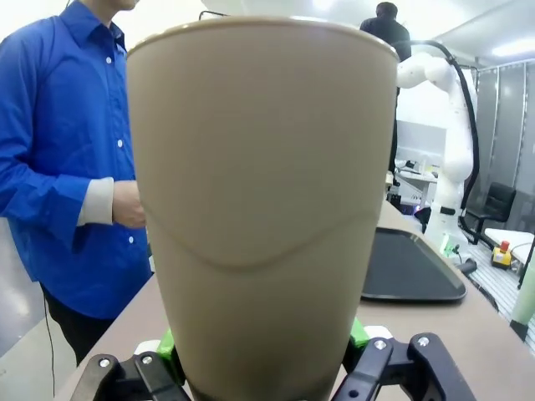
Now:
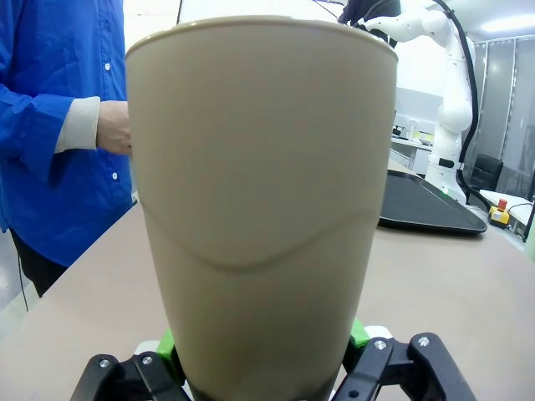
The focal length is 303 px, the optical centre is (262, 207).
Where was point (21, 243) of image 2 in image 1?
[49, 296]
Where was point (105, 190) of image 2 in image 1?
[123, 252]
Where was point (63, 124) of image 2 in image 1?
[84, 205]
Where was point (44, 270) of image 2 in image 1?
[70, 321]
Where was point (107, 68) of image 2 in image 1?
[120, 144]
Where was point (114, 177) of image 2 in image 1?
[131, 241]
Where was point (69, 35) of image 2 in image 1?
[83, 119]
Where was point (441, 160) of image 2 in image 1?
[443, 209]
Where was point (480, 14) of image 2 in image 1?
[489, 40]
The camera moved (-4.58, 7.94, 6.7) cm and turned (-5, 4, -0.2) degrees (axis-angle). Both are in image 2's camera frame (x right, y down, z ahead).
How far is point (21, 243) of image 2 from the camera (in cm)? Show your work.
Same point in image 1: (49, 296)
Lens distortion: too large to triangulate
Depth by eye ≈ 44.1 cm
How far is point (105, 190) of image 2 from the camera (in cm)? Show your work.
Same point in image 1: (123, 252)
Lens distortion: too large to triangulate
Depth by eye ≈ 52.1 cm
